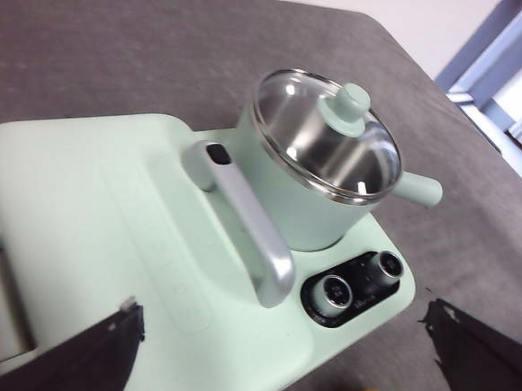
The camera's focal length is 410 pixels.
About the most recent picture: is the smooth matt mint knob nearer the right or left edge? Right.
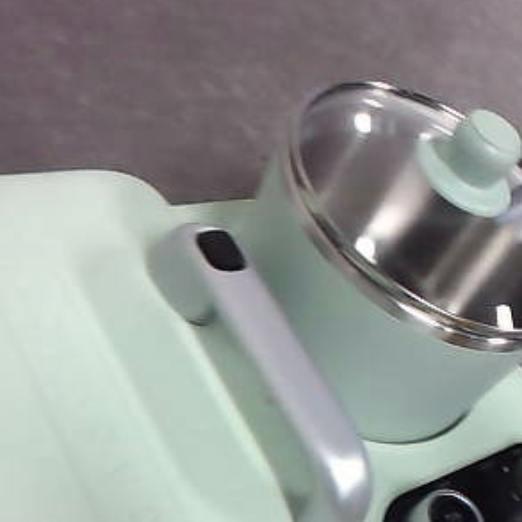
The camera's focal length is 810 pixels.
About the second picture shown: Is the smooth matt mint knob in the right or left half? Right.
